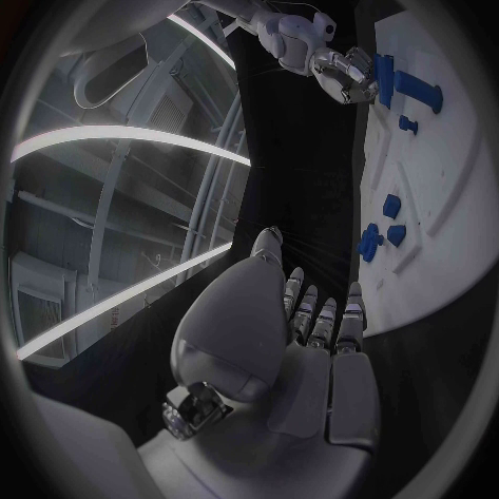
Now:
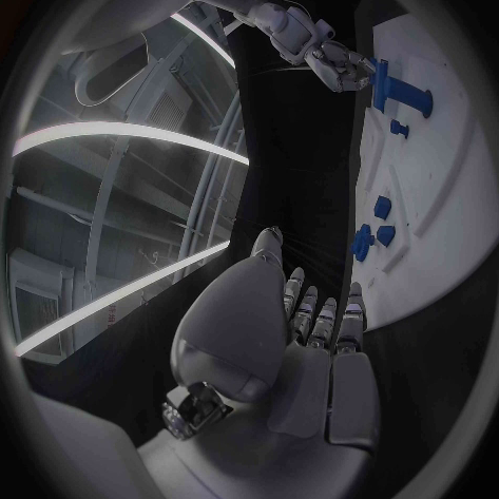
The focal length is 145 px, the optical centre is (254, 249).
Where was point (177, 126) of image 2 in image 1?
[178, 128]
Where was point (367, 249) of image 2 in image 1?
[375, 249]
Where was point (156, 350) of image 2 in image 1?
[159, 353]
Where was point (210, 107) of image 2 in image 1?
[211, 108]
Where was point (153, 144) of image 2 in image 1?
[154, 146]
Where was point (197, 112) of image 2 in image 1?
[198, 114]
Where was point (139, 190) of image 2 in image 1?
[141, 193]
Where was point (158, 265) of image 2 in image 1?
[161, 267]
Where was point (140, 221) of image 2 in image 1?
[142, 223]
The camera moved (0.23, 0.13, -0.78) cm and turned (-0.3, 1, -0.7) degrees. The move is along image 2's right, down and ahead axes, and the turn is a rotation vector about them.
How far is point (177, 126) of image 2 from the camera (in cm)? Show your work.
Match in image 1: (178, 128)
Lens distortion: too large to triangulate
Depth ≈ 182.7 cm
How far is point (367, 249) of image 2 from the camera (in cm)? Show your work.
Match in image 1: (375, 249)
Lens distortion: too large to triangulate
Depth ≈ 16.6 cm
